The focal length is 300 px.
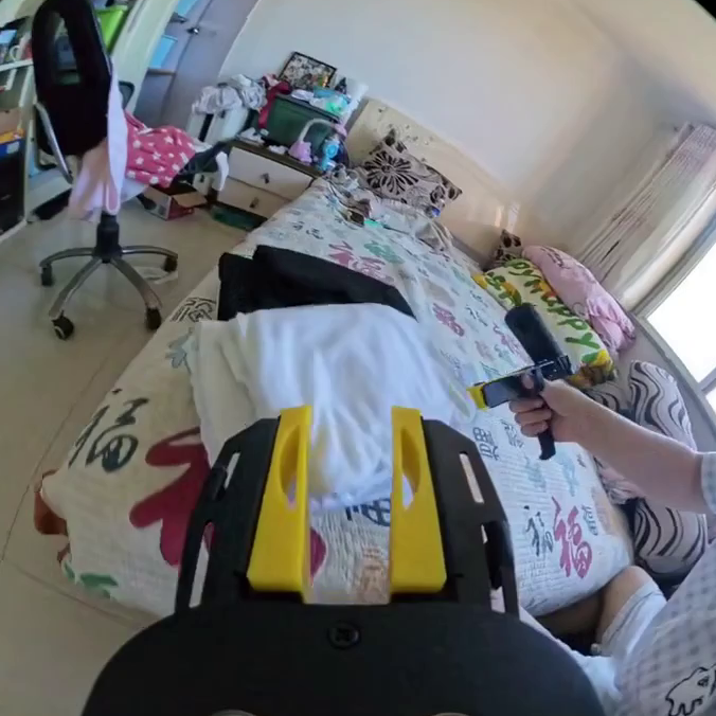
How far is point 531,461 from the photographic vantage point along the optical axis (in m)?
0.667

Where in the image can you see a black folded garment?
[294,280]

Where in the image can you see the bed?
(146, 507)

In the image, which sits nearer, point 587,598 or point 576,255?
point 587,598

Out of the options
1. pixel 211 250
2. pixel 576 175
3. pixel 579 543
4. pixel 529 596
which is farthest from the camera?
pixel 576 175

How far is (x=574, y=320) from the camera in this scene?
1.408m

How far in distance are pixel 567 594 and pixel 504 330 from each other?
3.545 feet

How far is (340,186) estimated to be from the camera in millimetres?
1519

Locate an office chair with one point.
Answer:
(85, 143)

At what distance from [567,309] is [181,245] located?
2143 millimetres

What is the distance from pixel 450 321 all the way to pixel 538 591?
82.7 cm

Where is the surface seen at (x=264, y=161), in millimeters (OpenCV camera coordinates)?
(-514, -1124, 1448)

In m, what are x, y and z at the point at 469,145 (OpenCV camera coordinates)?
(0.821, -1.611, 1.845)

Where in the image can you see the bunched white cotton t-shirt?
(326,380)

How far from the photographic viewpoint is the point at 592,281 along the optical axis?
1.486 metres

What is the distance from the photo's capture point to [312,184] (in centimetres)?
147.4

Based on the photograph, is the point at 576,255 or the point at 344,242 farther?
the point at 576,255

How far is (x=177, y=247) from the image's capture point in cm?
133.3

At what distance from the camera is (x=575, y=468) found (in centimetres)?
78.5

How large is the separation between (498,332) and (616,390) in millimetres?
857

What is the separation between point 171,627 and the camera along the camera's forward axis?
0.116 feet
